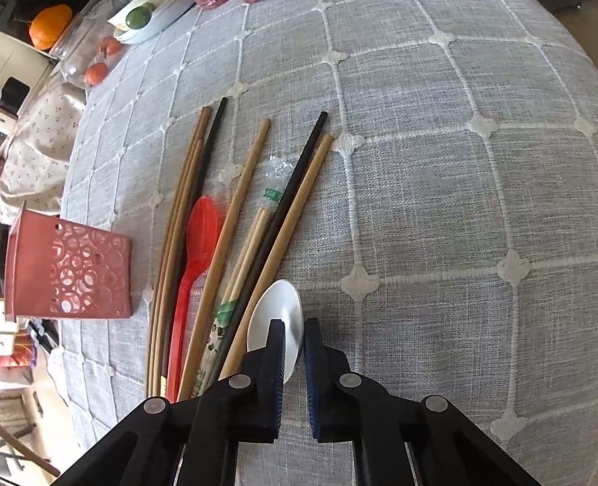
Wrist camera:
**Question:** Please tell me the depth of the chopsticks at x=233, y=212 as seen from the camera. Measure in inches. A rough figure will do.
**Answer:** Approximately 6 in.

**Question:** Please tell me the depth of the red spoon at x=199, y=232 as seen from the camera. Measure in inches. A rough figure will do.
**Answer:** Approximately 6 in.

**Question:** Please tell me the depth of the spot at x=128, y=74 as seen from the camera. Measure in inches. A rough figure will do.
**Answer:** Approximately 11 in.

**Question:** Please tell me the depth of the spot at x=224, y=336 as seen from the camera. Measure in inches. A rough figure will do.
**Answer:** Approximately 5 in.

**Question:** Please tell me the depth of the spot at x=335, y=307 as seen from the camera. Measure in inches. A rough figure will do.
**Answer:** Approximately 5 in.

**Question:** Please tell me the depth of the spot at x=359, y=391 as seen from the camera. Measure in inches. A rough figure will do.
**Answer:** Approximately 3 in.

